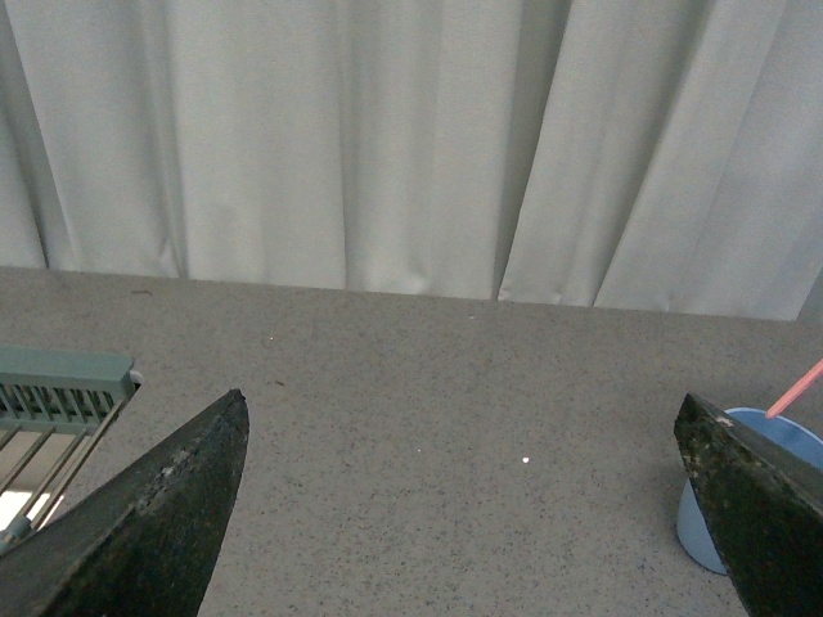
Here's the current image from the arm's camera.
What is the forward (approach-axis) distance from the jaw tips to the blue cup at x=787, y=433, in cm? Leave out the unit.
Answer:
19.1
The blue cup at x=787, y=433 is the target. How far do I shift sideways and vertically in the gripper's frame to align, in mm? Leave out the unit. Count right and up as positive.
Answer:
257, -181
